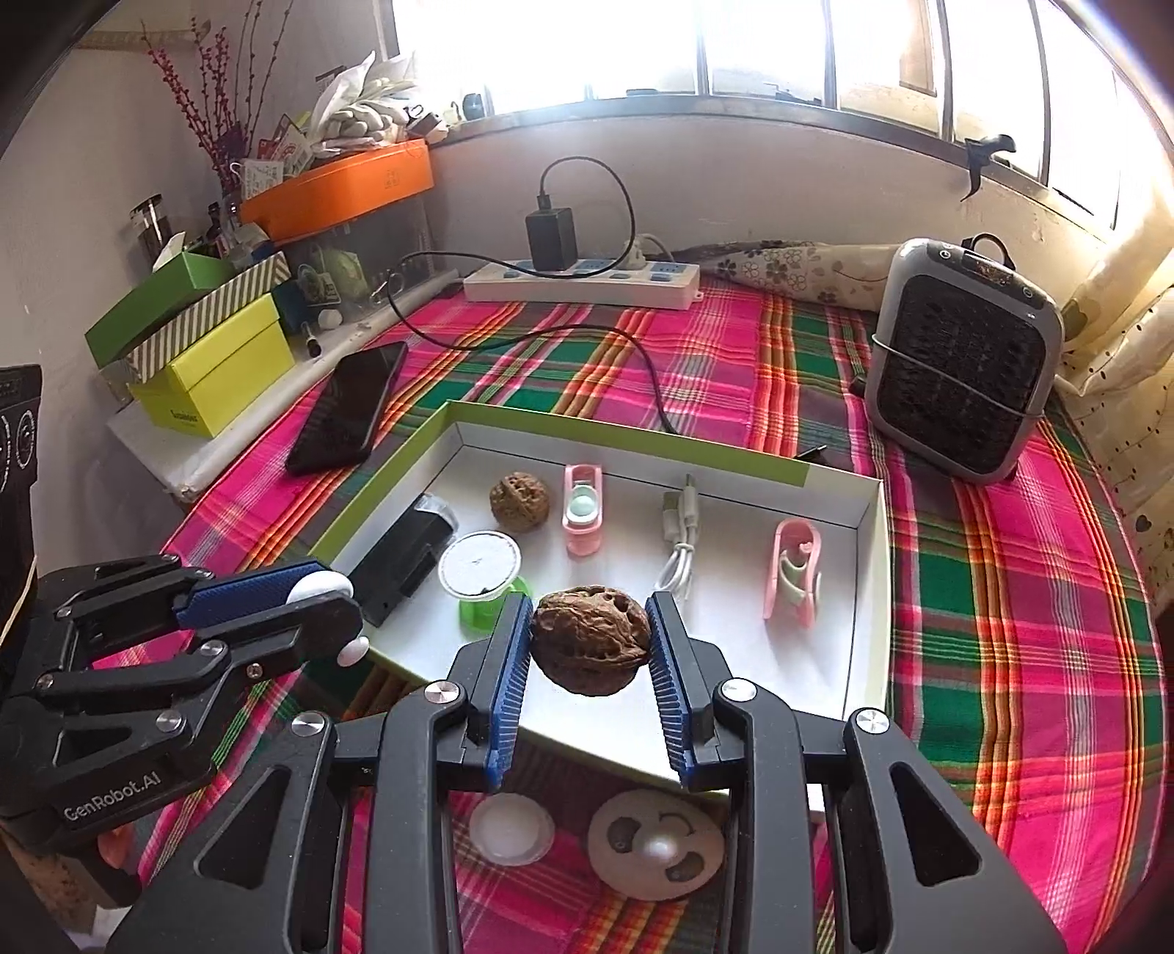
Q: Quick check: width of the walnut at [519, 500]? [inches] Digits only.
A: 1.1
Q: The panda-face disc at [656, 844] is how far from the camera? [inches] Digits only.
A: 4.0
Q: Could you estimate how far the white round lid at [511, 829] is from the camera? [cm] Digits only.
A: 11.6
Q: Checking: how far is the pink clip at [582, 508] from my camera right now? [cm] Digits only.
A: 20.2
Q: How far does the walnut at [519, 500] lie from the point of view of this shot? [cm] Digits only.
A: 21.0
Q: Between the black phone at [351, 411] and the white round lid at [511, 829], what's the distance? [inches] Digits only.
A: 12.1
